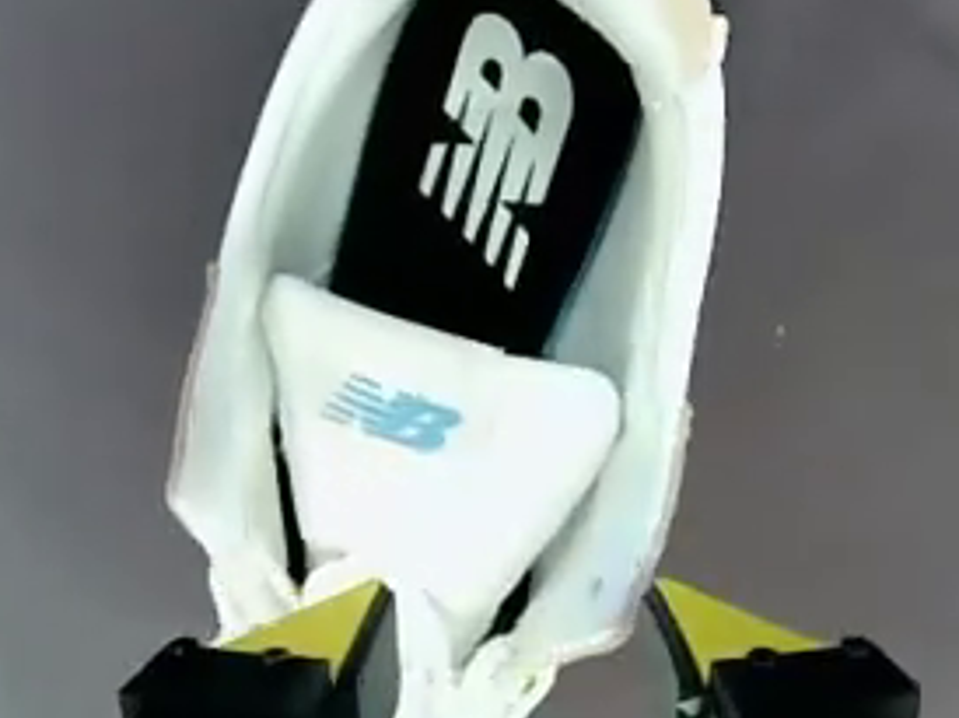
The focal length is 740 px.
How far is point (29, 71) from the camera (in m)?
0.210
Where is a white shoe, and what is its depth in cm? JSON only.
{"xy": [439, 373], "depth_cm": 11.7}
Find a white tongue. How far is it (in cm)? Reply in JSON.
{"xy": [446, 453], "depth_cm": 11.9}
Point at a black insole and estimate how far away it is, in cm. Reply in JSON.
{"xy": [502, 131], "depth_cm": 16.2}
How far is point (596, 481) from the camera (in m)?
0.131
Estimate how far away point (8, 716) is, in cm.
31.6
